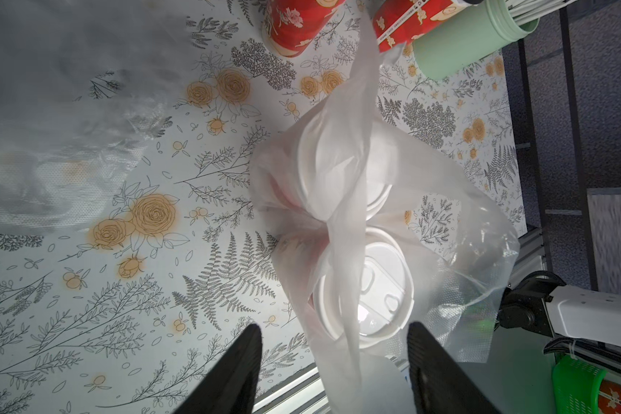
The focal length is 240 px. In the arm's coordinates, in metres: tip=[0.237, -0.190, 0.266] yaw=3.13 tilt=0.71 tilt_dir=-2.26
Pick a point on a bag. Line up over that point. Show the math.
Bag: at (299, 192)
Spot straight below the gripper: (239, 249)
Error right in the picture: about 0.019 m
Error up in the picture: about 0.058 m
Picture right, in the arm's axes = (cos(yaw), sin(yaw)) = (cos(3.13), sin(3.13)) = (-1.000, 0.012)
Picture up, in the arm's axes = (-sin(yaw), cos(yaw)) = (-0.012, -1.000)
Move = error right * picture right + error up * picture up = 0.019 * (-1.000, 0.012) + 0.058 * (-0.012, -1.000) = (-0.020, -0.058) m
Goal = tip + move = (0.237, -0.190) + (-0.020, -0.058) = (0.217, -0.248) m
Distance to move = sqrt((-0.020)^2 + (-0.058)^2) = 0.061 m
Lined up already (within 0.02 m)? 0.061 >= 0.02, so no
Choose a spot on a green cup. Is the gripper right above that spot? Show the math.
Green cup: at (481, 29)
Spot straight below the gripper: (239, 249)
Error right in the picture: about 0.311 m
Error up in the picture: about 0.294 m
Picture right, in the arm's axes = (cos(yaw), sin(yaw)) = (cos(3.13), sin(3.13)) = (-1.000, 0.012)
Picture up, in the arm's axes = (-sin(yaw), cos(yaw)) = (-0.012, -1.000)
Move = error right * picture right + error up * picture up = 0.311 * (-1.000, 0.012) + 0.294 * (-0.012, -1.000) = (-0.315, -0.290) m
Goal = tip + move = (0.237, -0.190) + (-0.315, -0.290) = (-0.078, -0.480) m
Distance to move = sqrt((-0.315)^2 + (-0.290)^2) = 0.428 m
Lined up (within 0.02 m)? 0.428 >= 0.02, so no
